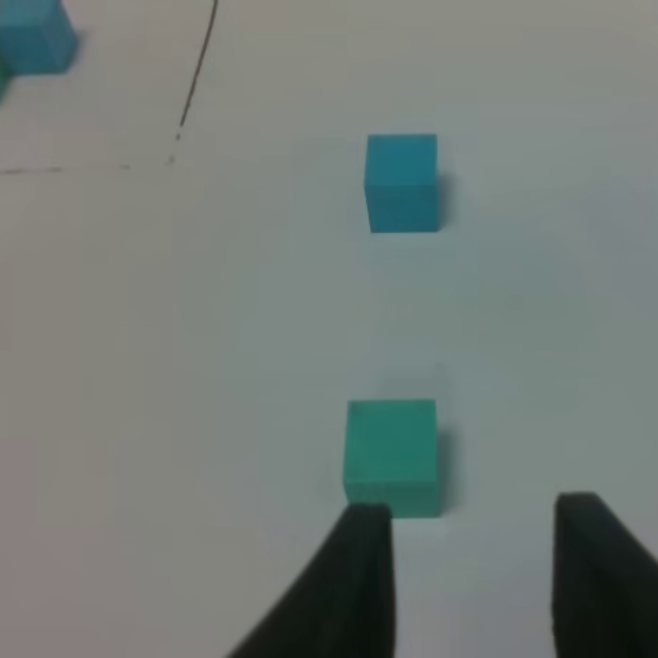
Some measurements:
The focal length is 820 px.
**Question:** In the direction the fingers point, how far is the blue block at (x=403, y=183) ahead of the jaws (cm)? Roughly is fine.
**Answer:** 35 centimeters

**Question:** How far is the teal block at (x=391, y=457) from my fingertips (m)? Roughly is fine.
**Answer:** 0.23 meters

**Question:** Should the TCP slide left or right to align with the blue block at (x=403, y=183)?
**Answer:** left

